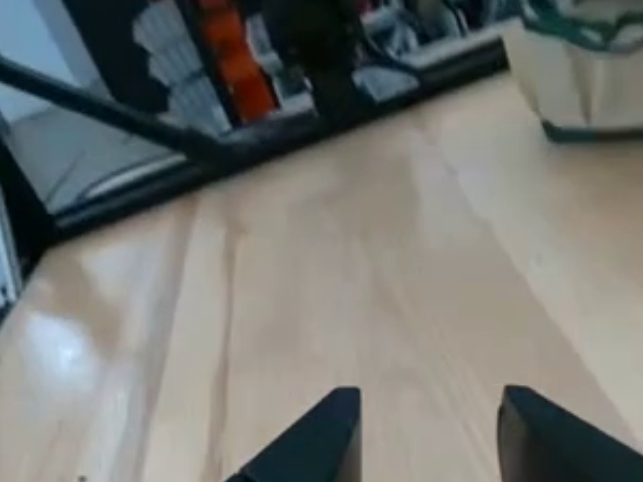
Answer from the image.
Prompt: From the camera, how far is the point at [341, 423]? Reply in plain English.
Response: I'd estimate 87 mm.

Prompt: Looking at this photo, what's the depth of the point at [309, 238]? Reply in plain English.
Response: 443 mm.

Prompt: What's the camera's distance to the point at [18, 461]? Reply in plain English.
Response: Estimated at 347 mm.

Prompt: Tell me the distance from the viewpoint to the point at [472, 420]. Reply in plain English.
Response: About 264 mm from the camera.

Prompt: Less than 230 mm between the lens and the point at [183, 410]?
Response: No

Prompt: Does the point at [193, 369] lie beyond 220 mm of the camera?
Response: Yes

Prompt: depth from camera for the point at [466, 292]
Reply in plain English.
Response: The depth is 335 mm.

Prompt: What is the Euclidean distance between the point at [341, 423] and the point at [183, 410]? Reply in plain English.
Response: Best guess: 264 mm.

